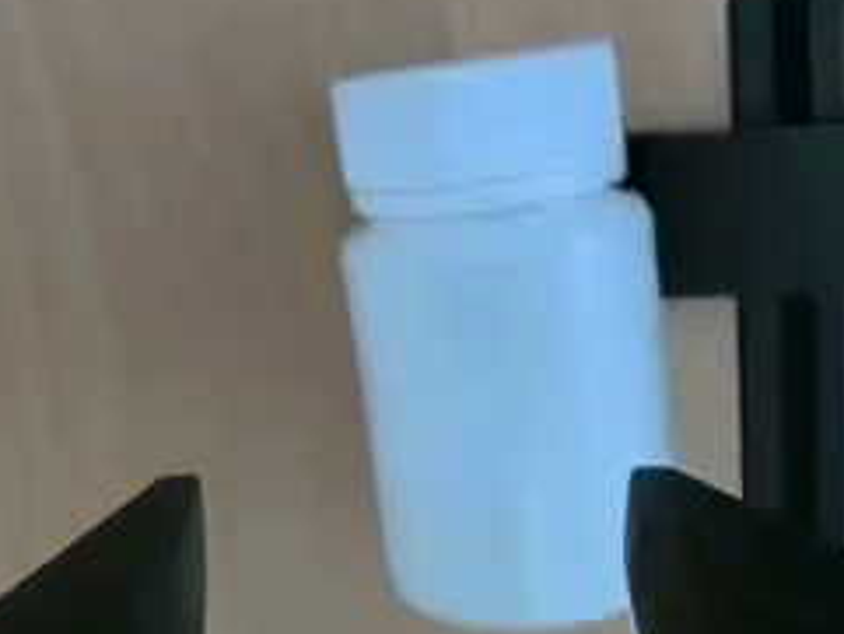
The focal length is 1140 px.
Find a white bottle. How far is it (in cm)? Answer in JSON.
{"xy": [499, 274], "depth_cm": 13.2}
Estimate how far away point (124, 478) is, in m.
0.165
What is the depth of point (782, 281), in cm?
17.1
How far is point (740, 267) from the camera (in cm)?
16.9
